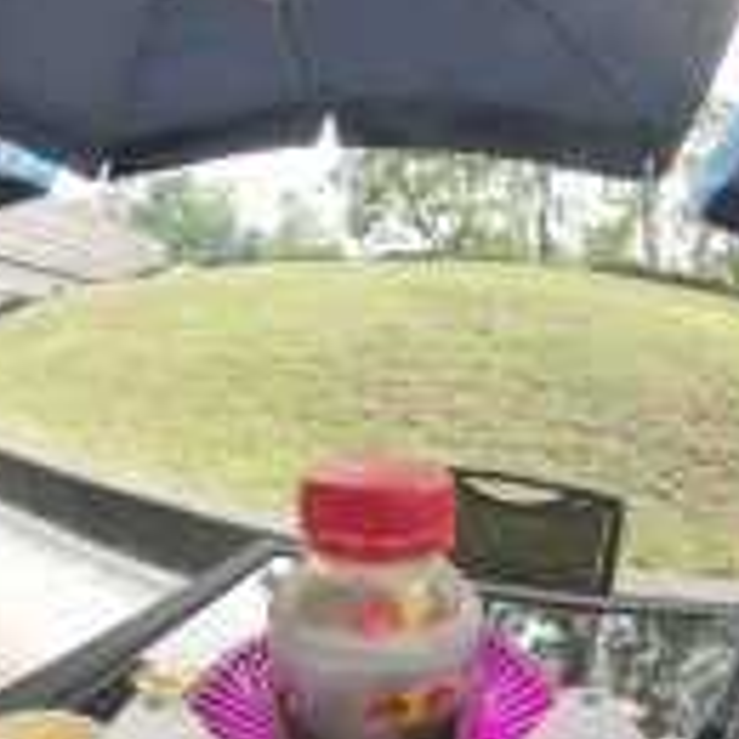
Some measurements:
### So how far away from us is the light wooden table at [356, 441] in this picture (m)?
Light wooden table not found

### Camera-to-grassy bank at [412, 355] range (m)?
4.2

